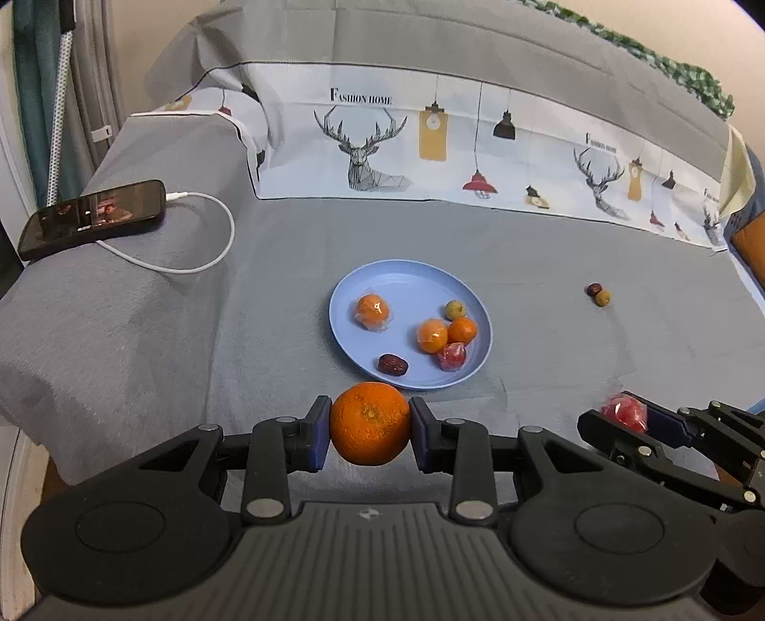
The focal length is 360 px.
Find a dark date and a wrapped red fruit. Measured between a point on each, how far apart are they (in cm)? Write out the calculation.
Dark date: at (393, 365), depth: about 37.6 cm
Wrapped red fruit: at (452, 356), depth: about 38.3 cm
Gap in the image plane: about 6.6 cm
Depth gap = 38.3 - 37.6 = 0.7 cm
Distance = sqrt(gap in the image plane^2 + depth gap^2) = sqrt(6.6^2 + 0.7^2) = 6.6 cm
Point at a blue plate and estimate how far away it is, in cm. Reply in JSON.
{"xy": [421, 273], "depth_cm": 47.7}
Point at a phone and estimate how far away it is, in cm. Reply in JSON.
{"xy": [93, 218], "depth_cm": 24.6}
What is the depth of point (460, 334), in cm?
40.3
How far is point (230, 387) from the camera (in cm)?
35.0
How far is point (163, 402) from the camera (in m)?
0.234
